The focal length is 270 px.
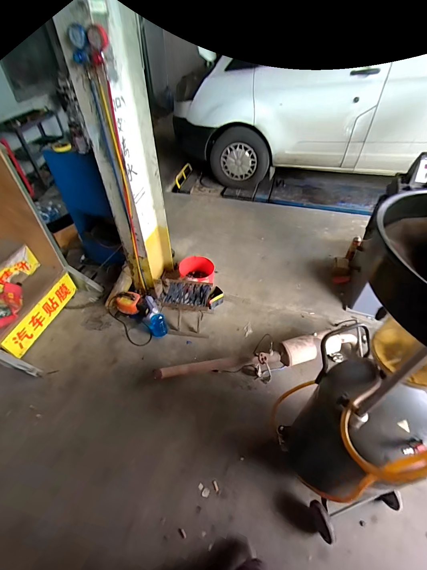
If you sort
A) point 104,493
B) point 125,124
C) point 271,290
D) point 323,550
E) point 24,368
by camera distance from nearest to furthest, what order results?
point 323,550 < point 104,493 < point 125,124 < point 24,368 < point 271,290

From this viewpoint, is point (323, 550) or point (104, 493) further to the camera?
point (104, 493)

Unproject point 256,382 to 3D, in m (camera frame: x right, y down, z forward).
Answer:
(0.258, 0.576, 1.587)

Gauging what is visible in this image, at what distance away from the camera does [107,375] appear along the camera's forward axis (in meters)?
1.665

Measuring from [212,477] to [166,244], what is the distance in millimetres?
1529

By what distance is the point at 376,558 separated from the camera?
109.2cm

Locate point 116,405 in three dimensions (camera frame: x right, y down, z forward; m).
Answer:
(-0.541, 0.671, 1.491)

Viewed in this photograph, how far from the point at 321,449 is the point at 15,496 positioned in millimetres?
1366

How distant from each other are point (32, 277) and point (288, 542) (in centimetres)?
199.7

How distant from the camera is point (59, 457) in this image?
4.100 ft

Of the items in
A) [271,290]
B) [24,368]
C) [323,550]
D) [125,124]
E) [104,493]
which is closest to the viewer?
[323,550]

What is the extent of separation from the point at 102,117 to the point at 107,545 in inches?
74.46

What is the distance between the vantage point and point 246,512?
121.4 centimetres

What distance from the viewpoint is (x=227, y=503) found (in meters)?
1.239

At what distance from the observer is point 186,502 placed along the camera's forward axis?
4.084 feet

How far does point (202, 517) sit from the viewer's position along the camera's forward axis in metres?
1.205

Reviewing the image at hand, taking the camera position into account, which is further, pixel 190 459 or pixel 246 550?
pixel 190 459

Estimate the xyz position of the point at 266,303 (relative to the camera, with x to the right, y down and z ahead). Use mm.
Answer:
(415, 144, 2109)

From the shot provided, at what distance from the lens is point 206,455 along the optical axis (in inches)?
53.87

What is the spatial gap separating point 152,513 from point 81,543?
30.3 cm

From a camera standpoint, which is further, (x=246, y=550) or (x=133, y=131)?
(x=133, y=131)

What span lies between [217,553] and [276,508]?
0.308 meters

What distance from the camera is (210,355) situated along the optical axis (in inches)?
70.78
